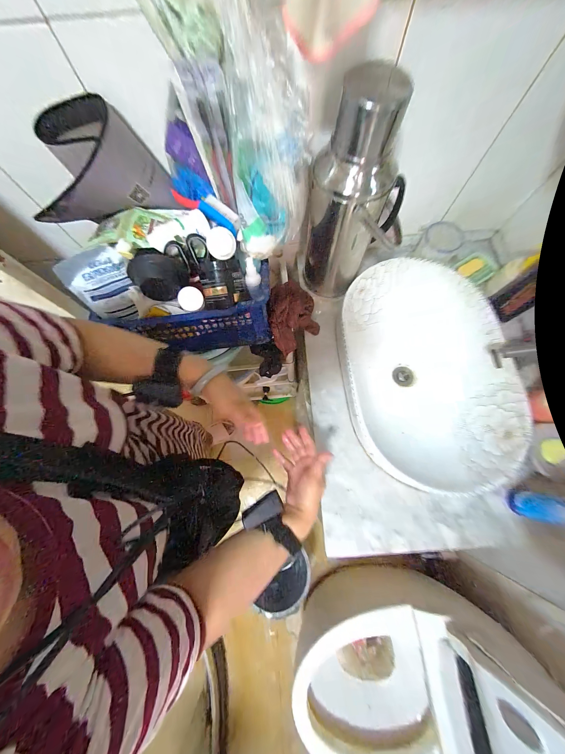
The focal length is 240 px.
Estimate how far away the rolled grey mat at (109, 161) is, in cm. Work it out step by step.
Endpoints: (45, 207), (181, 207)
Real span ≈ 24.7 cm
Span in the image = 181 − 45 = 136 px
Depth = focal length × real span ÷ span in the image = 240 × 24.7 ÷ 136 = 43.6 cm
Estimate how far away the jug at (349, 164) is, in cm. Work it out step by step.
Endpoints: (373, 60), (342, 295)
Real span ≈ 50.4 cm
Span in the image = √((373 − 342)² + (295 − 60)²) = 237 px
Depth = focal length × real span ÷ span in the image = 240 × 50.4 ÷ 237 = 51.0 cm
